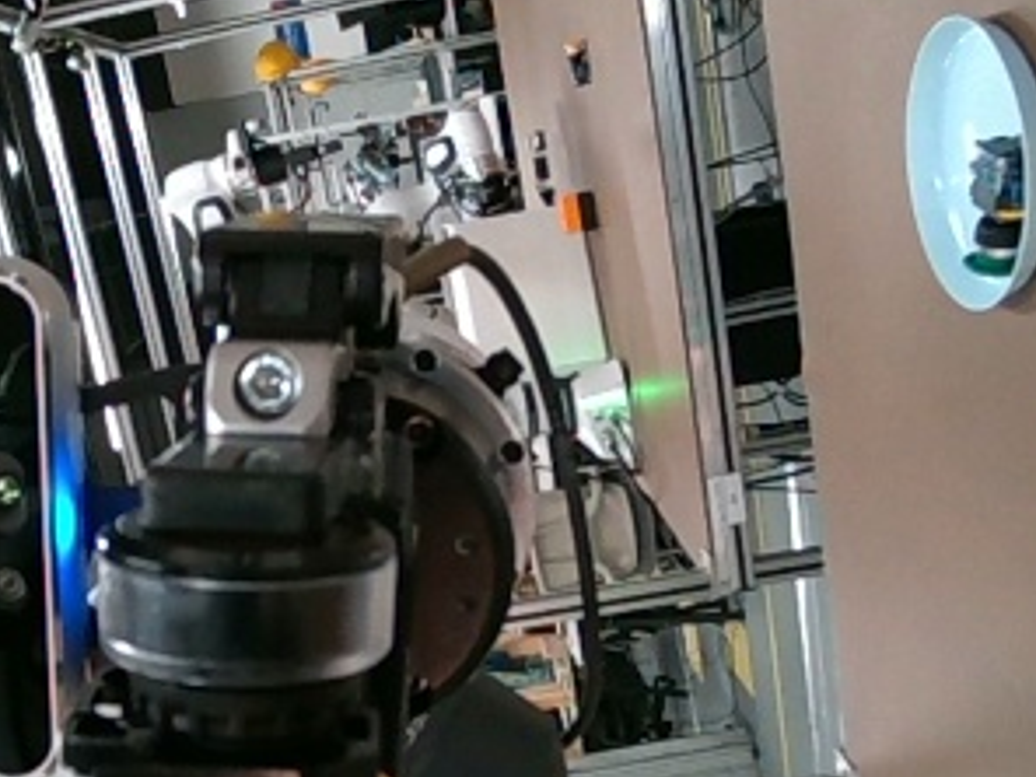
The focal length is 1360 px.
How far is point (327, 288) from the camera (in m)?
0.205
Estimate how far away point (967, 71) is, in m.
0.859
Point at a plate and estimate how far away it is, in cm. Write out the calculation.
Pixel: (974, 89)
Endpoints: (980, 22), (980, 309)
Size in the image = 309 - 22 = 287 px
Physical size ≈ 18.2 cm
Distance = focal length * physical size / size in the image = 1360 * 18.2 / 287 = 86.2 cm
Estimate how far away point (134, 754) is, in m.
0.178
